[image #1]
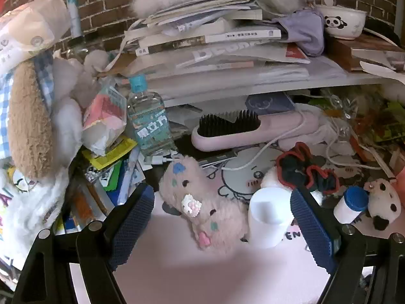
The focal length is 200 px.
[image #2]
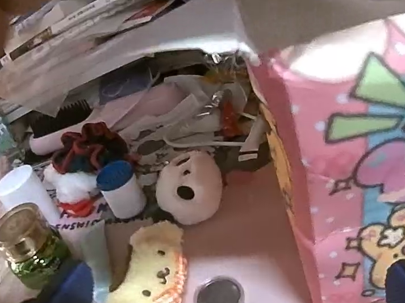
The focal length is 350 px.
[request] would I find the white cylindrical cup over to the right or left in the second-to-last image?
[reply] Right
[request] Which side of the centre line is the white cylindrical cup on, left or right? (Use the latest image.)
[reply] Left
